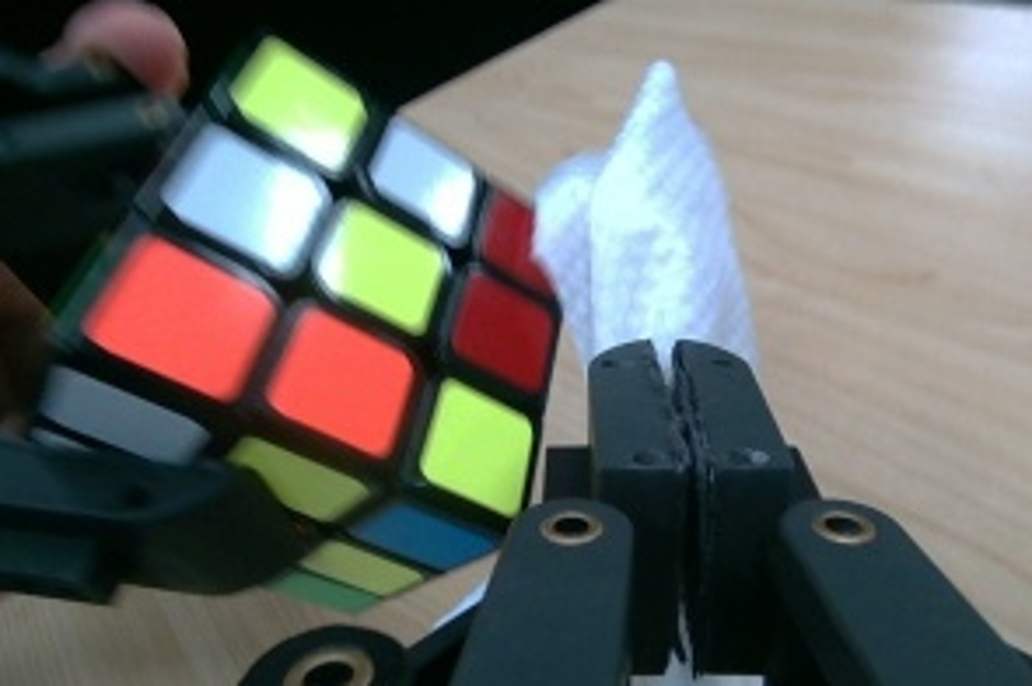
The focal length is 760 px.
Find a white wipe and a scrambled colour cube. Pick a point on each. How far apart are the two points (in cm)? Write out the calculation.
White wipe: at (652, 239), depth ≈ 11.6 cm
Scrambled colour cube: at (323, 316), depth ≈ 11.7 cm
Offset in the image plane ≈ 5.2 cm
Depth offset = 11.7 - 11.6 = 0.1 cm
Total distance = √(offset in the image plane² + depth offset²) = √(5.2² + 0.1²) = 5.2 cm
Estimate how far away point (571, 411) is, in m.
0.273
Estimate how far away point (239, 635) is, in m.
0.232
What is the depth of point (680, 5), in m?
0.556
